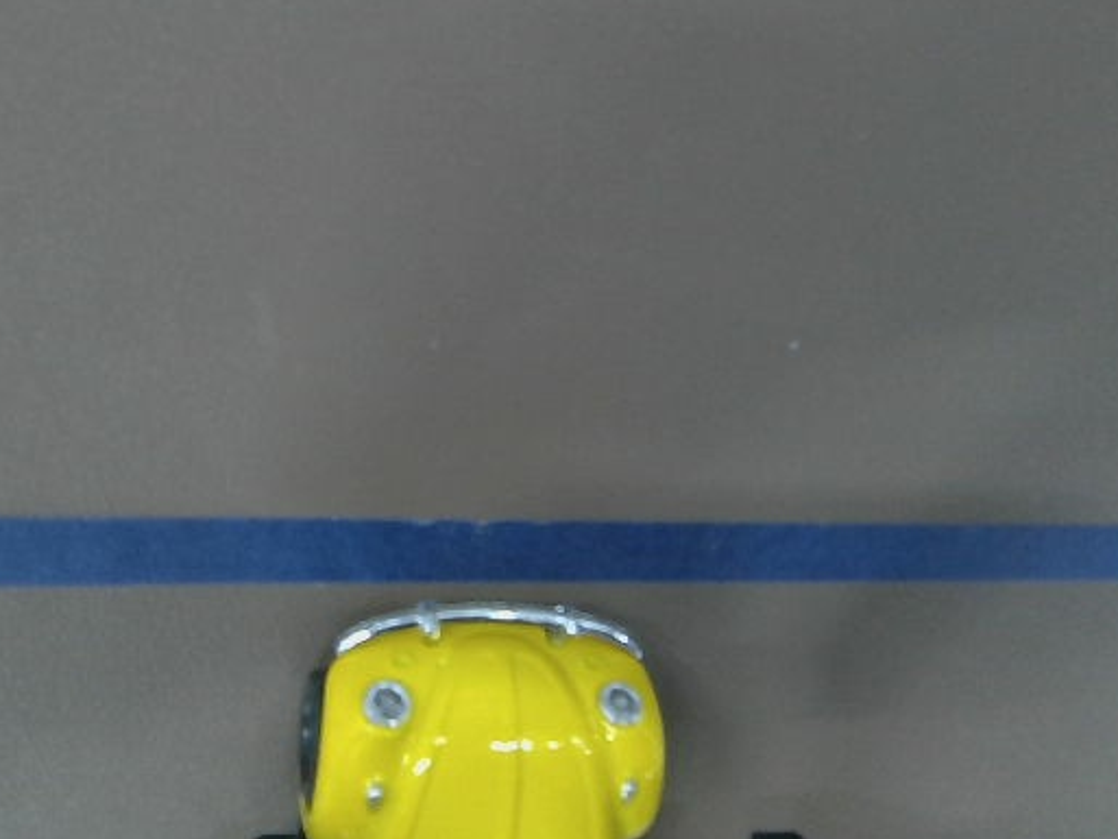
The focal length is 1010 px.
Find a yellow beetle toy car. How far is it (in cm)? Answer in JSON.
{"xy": [469, 724], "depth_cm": 13.3}
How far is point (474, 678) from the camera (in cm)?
13.7
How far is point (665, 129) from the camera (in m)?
0.135
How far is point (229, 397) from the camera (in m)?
0.135
